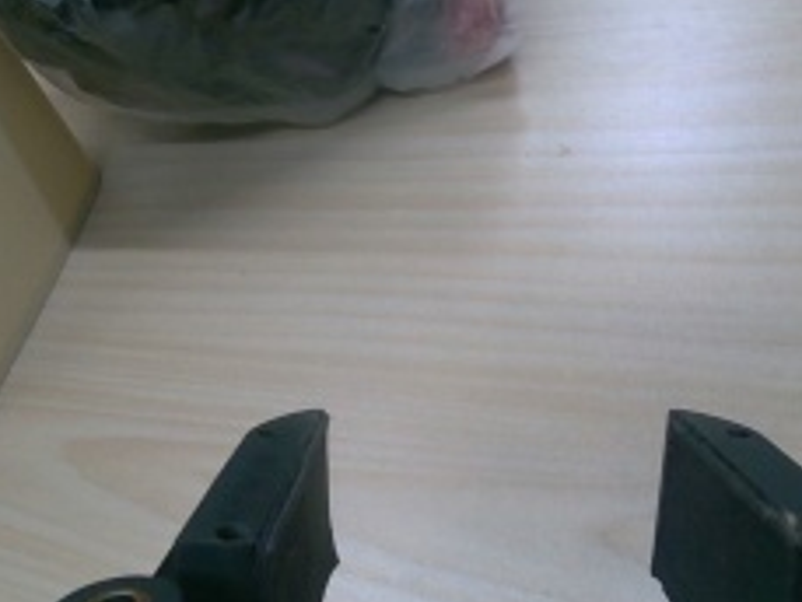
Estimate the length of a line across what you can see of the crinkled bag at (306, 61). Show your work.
Real size ≈ 14.0 cm
Edge pixels: (29, 61), (499, 61)
Size in pixels = 499 - 29 = 470 px
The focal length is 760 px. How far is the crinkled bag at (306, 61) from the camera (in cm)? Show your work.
Depth = focal length · real size / size in pixels = 760 · 14.0 / 470 = 22.6 cm
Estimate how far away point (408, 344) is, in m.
0.199
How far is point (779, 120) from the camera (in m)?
0.208
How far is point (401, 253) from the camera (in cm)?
21.8
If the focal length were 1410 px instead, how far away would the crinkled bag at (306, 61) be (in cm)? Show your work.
Depth = focal length · real size / size in pixels = 1410 · 14.0 / 470 = 42.0 cm
